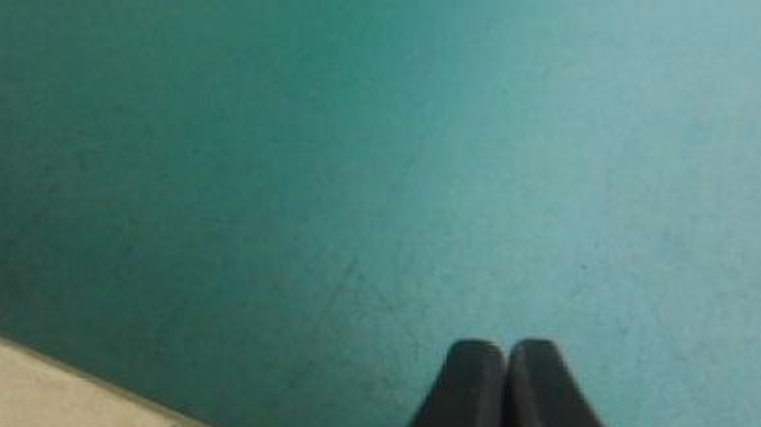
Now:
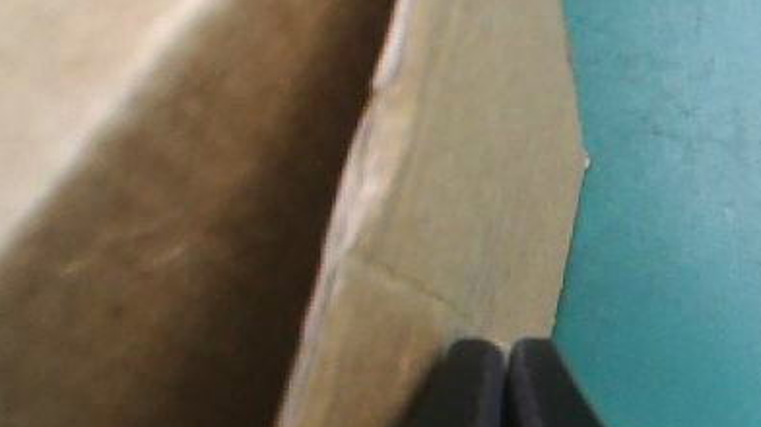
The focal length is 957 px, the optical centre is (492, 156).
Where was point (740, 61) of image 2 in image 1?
hidden
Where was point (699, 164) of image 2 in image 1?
out of view
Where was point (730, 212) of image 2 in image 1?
out of view
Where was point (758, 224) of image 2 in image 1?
out of view
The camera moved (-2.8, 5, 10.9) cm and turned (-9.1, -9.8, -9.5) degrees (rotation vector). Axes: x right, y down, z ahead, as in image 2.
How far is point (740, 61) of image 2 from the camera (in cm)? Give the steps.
In image 1: hidden, so can't triangulate
Depth: about 25.4 cm
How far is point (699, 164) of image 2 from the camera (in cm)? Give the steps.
In image 1: out of view, so can't triangulate
Depth: about 25.3 cm
